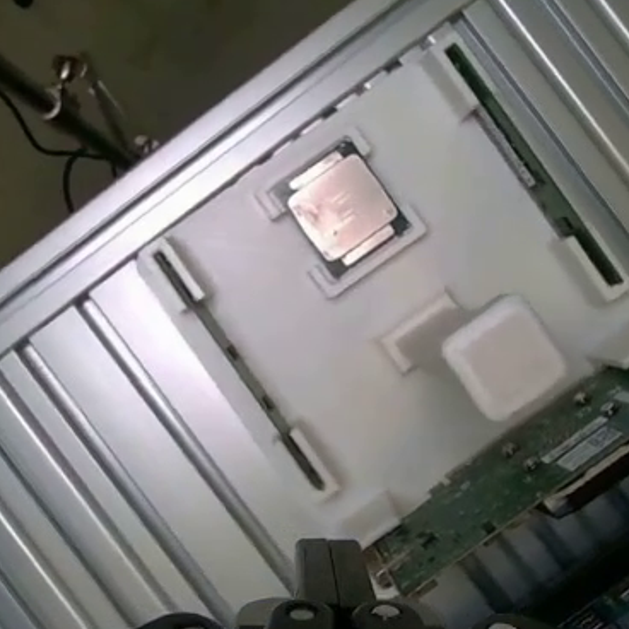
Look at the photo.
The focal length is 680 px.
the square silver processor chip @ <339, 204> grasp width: 4cm
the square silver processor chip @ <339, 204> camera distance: 32cm
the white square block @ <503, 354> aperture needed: 3cm
